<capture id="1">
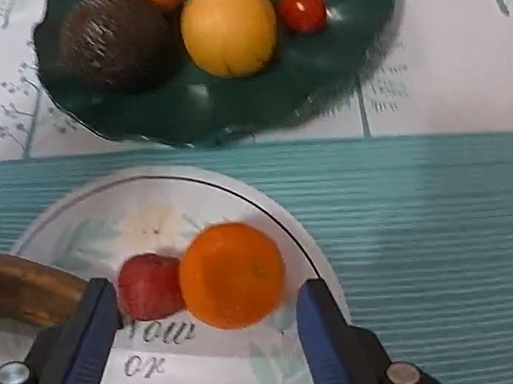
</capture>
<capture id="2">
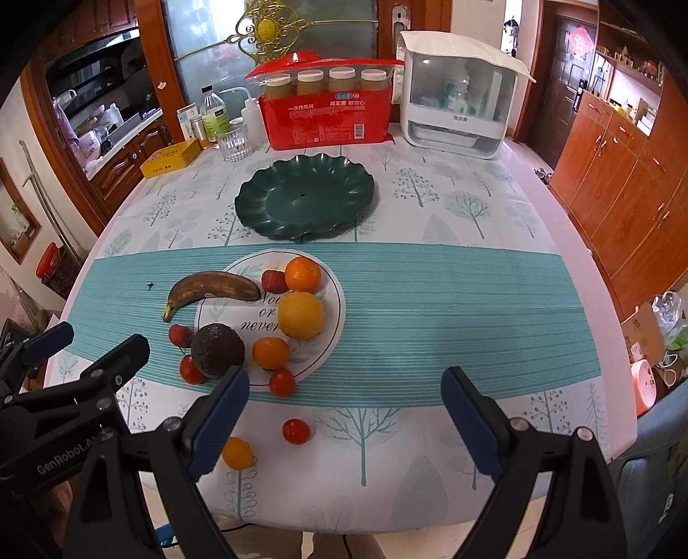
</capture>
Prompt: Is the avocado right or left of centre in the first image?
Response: left

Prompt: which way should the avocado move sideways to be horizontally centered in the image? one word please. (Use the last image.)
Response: right

